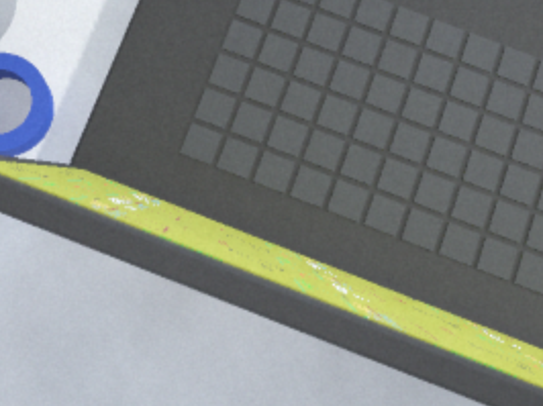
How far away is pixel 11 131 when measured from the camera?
1.391 feet

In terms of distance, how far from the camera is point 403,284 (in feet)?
1.455

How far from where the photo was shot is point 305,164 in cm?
44.5

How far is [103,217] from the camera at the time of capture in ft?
0.714

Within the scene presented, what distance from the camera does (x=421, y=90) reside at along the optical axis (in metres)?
0.455

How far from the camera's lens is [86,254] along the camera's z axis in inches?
17.35

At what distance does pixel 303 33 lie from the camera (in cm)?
45.2

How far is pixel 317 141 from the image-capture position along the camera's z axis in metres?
0.446

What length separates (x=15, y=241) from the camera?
438mm
